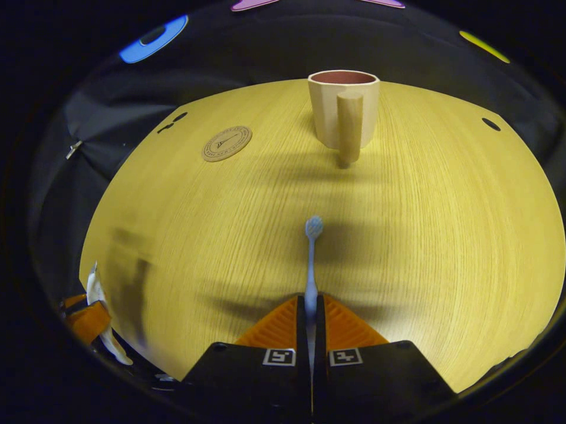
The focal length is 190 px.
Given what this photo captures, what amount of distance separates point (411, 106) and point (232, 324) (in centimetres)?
46.4

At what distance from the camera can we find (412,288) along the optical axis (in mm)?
121

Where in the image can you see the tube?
[95, 288]

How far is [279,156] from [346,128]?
0.362 ft

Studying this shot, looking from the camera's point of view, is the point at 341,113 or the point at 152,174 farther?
the point at 152,174

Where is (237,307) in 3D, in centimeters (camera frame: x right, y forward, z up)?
(-4.6, 15.4, -10.0)

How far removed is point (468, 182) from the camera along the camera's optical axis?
148 mm

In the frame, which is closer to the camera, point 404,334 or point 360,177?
point 404,334

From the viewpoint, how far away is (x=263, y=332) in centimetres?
8.6

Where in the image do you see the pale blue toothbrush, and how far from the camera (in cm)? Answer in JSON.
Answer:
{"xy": [311, 259], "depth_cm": 15.7}

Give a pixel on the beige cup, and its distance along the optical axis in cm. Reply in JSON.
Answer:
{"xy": [342, 111], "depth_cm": 13.0}

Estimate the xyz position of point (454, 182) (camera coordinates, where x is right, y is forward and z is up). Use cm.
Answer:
(20.3, 15.5, 4.3)

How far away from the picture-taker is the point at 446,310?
9.8cm

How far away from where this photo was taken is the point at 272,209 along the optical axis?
7.78 inches

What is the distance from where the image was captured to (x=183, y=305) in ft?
0.55

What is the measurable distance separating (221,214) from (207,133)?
23.2 centimetres

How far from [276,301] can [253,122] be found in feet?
1.02

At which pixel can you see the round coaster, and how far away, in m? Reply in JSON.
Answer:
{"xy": [227, 142], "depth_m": 0.284}

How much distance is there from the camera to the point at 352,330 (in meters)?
0.08

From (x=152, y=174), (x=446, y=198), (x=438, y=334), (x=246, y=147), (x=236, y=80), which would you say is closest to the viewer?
(x=438, y=334)

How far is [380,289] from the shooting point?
0.429 feet
